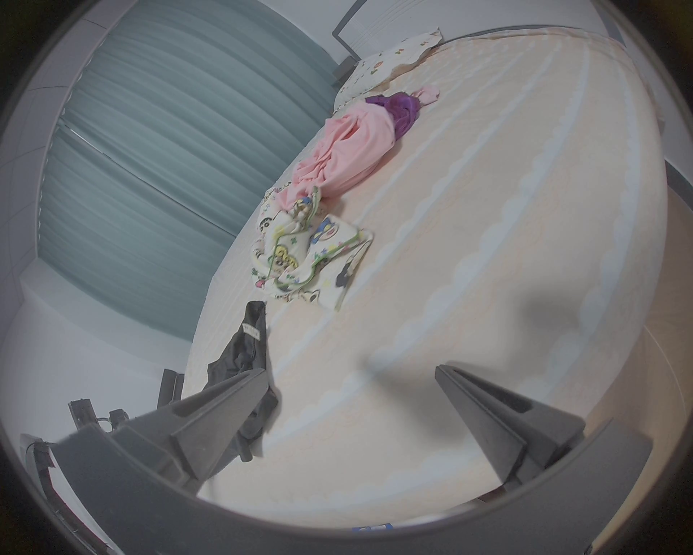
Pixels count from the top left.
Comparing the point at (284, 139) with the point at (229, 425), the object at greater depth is the point at (284, 139).
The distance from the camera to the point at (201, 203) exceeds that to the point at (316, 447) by 114.5 centimetres.
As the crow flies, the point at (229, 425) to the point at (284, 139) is 172.8 centimetres.
